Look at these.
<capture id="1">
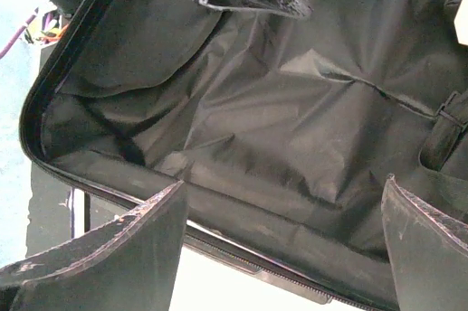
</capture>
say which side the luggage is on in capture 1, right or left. right
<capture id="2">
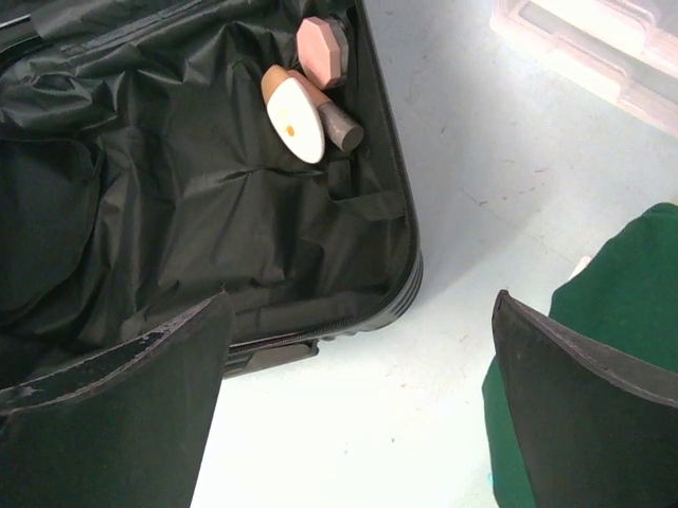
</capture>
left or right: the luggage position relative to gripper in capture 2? left
